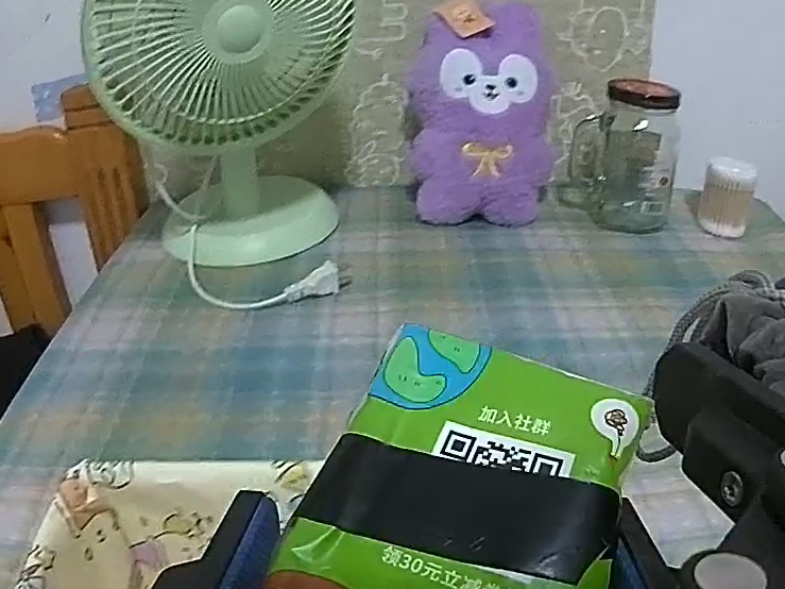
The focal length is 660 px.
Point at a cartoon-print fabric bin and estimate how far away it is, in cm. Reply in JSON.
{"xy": [116, 521], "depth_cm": 22.7}
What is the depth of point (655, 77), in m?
0.647
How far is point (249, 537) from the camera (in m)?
0.097
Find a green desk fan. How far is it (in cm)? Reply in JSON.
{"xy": [222, 2], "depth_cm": 39.6}
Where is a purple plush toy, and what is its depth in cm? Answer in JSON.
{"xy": [482, 156], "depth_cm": 58.2}
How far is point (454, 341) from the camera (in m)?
0.125
